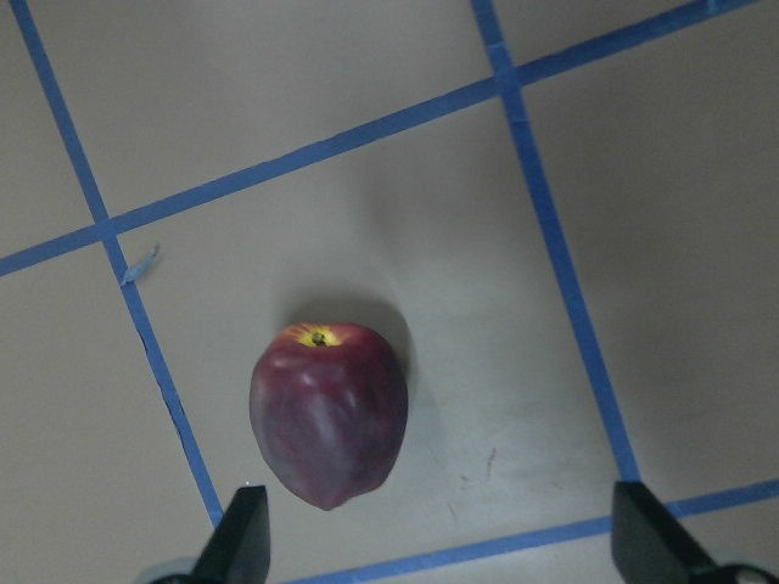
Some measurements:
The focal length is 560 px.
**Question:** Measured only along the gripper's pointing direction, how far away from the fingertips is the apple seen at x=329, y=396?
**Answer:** 88 millimeters

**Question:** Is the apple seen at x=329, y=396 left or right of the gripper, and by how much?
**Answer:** left 41 millimeters

